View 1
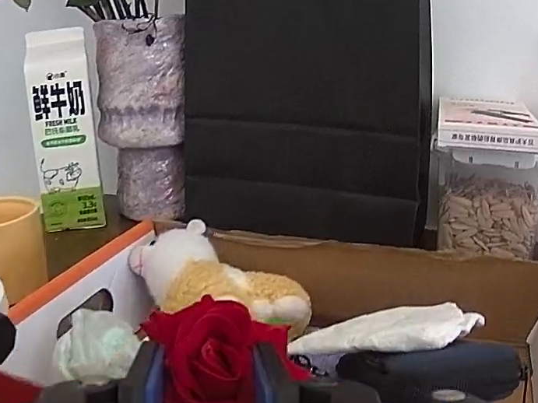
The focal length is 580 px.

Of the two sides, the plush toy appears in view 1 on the left.
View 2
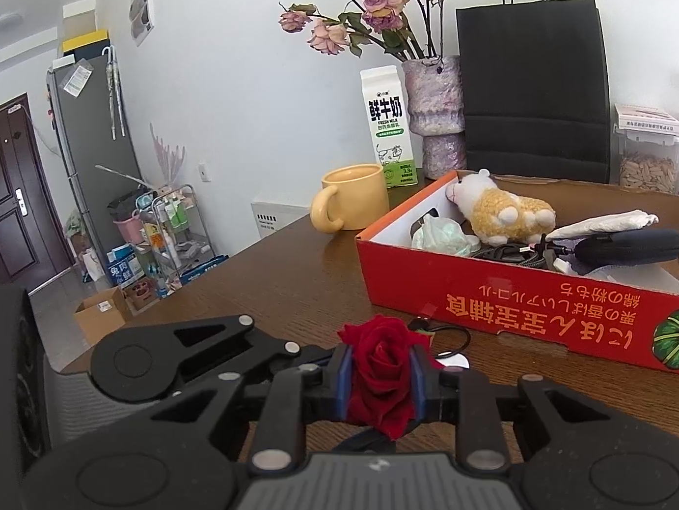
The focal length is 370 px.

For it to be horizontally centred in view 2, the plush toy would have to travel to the left.
